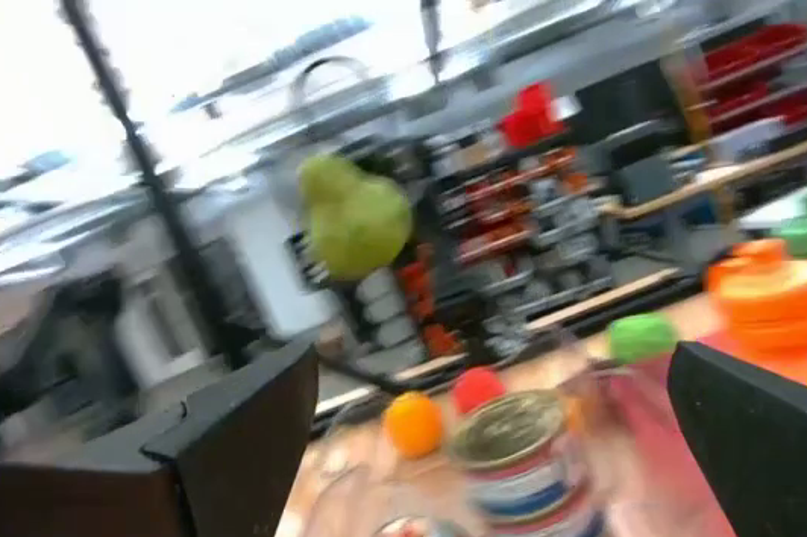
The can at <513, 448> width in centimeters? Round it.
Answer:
7 centimeters.
